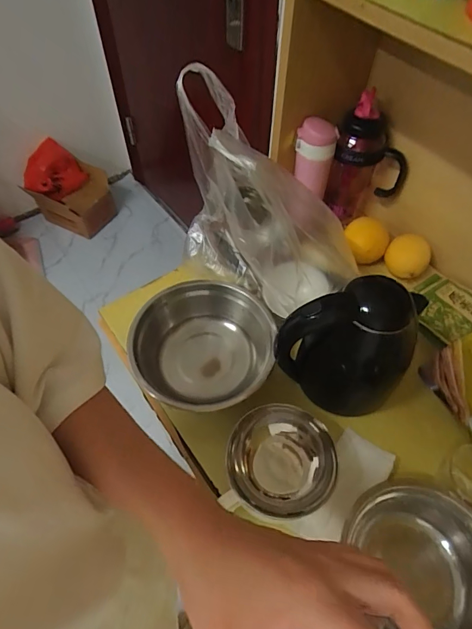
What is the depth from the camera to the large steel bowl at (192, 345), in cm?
68.2
